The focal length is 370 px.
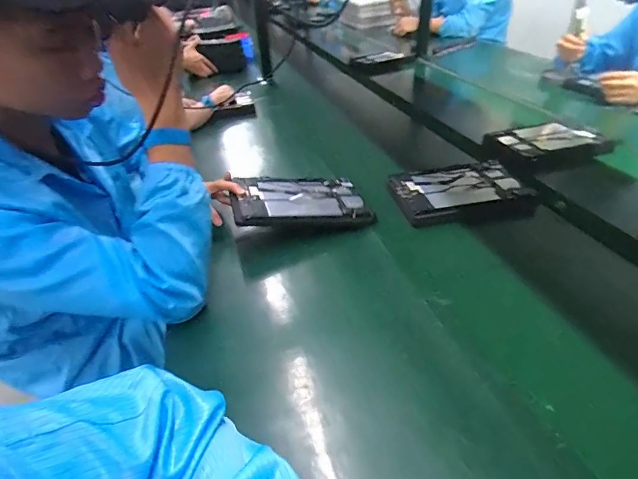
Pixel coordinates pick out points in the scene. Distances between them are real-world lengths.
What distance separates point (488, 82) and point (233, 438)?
6.820ft

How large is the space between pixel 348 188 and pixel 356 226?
12.3 centimetres

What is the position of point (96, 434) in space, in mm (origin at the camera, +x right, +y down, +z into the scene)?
(-156, 137, 262)

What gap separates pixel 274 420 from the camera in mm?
412

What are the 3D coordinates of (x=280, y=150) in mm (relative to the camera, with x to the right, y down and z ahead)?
(-128, -297, 1253)

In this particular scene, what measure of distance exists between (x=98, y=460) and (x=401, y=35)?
6.873 ft

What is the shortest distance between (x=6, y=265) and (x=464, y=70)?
1.91 metres

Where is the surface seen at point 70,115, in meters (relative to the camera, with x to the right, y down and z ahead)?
(-0.319, -0.159, 0.481)

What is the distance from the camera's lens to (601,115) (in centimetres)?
105.8

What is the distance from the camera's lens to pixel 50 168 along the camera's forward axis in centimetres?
52.8

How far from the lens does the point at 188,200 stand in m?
0.47

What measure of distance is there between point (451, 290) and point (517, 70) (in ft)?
6.08

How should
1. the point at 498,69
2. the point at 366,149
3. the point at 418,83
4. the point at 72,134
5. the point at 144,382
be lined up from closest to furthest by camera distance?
the point at 144,382 < the point at 72,134 < the point at 366,149 < the point at 418,83 < the point at 498,69

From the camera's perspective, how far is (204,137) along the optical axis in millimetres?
1140

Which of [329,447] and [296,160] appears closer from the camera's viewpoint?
[329,447]

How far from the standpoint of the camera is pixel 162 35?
49.5cm

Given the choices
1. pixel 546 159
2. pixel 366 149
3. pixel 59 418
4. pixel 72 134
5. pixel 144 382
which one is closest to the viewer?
pixel 59 418

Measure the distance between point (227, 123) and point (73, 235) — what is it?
79.0cm

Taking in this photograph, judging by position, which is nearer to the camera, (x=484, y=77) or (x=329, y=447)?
(x=329, y=447)

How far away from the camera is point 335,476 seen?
0.36 metres

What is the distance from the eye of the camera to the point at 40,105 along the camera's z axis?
0.45 meters

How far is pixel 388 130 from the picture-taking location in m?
1.38

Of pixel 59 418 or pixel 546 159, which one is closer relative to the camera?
pixel 59 418
